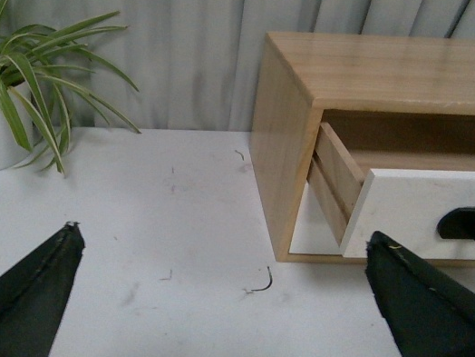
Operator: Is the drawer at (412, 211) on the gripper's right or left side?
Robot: right
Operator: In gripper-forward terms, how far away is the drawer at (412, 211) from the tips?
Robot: 12 centimeters
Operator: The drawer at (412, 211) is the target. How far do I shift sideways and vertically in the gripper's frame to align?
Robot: right 15 centimeters, down 9 centimeters
